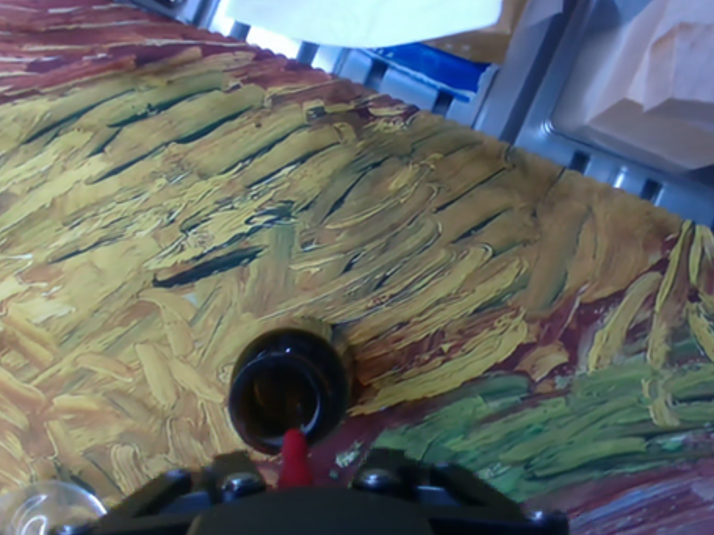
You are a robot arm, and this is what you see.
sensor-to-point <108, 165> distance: 39.2cm
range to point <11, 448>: 39.3cm
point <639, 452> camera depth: 38.2cm
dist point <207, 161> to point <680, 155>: 24.1cm
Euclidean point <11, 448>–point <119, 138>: 18.6cm
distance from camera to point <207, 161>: 39.0cm
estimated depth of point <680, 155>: 34.8cm
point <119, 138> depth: 39.2cm
